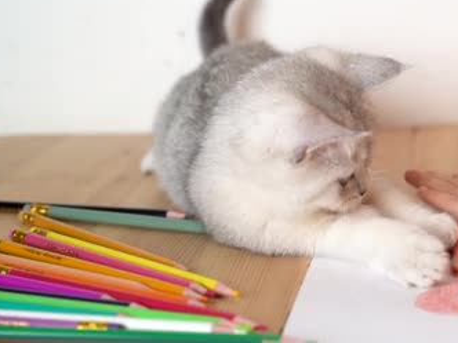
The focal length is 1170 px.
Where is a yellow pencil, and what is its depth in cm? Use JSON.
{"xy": [138, 261], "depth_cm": 84.9}
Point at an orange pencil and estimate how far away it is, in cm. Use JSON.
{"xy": [91, 237], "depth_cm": 88.5}
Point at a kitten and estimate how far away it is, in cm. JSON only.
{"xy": [291, 157], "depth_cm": 83.3}
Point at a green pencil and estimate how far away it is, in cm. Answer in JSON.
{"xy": [117, 218], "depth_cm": 95.0}
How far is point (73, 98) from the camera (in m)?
1.208
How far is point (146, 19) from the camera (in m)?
1.175
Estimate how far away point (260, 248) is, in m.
0.895
